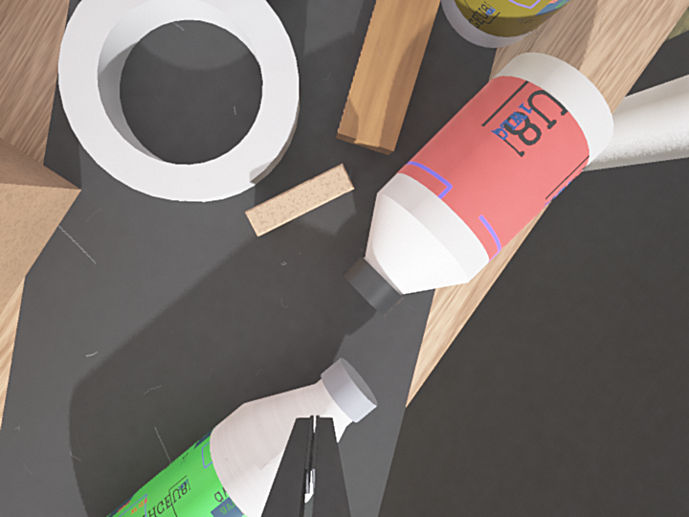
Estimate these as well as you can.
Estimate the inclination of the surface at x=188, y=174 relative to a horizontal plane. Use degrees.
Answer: 0°
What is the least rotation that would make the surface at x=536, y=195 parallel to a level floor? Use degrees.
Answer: 33°
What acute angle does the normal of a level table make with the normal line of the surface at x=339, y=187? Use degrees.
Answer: 1°
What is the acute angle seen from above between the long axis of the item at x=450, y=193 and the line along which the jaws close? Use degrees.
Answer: 44°
